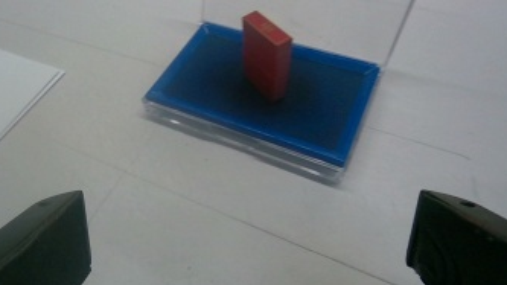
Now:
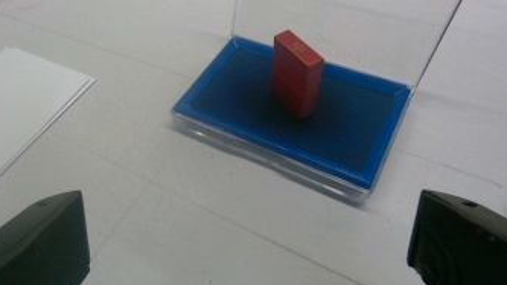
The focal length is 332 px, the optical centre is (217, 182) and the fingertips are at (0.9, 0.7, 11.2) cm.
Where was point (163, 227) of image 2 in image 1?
[139, 217]
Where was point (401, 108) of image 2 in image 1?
[371, 87]
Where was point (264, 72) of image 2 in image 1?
[235, 56]
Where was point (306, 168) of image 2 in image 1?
[281, 150]
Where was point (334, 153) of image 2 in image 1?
[308, 133]
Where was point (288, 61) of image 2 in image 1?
[257, 42]
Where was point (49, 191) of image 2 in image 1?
[20, 187]
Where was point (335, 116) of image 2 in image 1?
[307, 97]
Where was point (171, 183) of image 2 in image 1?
[146, 172]
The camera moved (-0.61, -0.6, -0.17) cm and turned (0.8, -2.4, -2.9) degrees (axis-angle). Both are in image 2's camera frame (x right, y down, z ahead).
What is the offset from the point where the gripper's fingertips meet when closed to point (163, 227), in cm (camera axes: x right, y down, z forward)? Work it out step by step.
In image 1: (139, 217)
Lens distortion: small, but the parallax is too slight for a reliable depth
Depth ≈ 19.7 cm
Right of the camera = (x - centre x) · depth / focal length = (163 - 217) · 19.7 / 332 = -3.2 cm
Down from the camera = (y - centre y) · depth / focal length = (227 - 182) · 19.7 / 332 = 2.7 cm
From the fingertips = (right, down, depth) - fingertips = (-3.2, 2.7, 19.7) - (0.9, 0.7, 11.2) = (-4.1, 2.0, 8.5) cm
Between the fingers? no
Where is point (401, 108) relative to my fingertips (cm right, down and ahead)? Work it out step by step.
In image 1: (371, 87)
Lens distortion: small
With the camera's turn undone = (371, 87) rotated by (-0.8, 2.4, 2.9) degrees = (392, 98)
Parallax in y = 98 - 108 = -10 px
Pixels from centre = 98 - 182 = -84 px
Depth = (focal length · move down - pixels from centre · move ahead) / parallax = (332 · (-0.6) - (-84) · (-0.17)) / (-10) = (-199.2 - 14.28) / (-10) = -213.48 / (-10) = 21.3 cm
Right of the camera = (x - centre x) · depth / focal length = (401 - 217) · 21.3 / 332 = 11.8 cm
Down from the camera = (y - centre y) · depth / focal length = (108 - 182) · 21.3 / 332 = -4.7 cm
From the fingertips = (right, down, depth) - fingertips = (11.8, -4.7, 21.3) - (0.9, 0.7, 11.2) = (10.9, -5.4, 10.1) cm
Between the fingers? no
